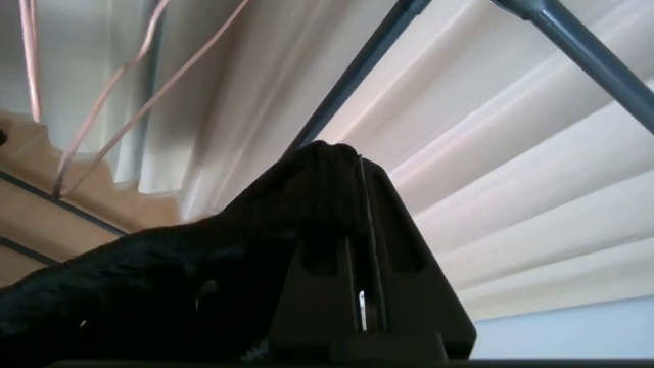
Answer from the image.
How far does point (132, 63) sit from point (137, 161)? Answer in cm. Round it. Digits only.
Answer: 42
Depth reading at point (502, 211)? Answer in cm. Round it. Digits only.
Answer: 78
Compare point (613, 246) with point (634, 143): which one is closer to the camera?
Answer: point (634, 143)
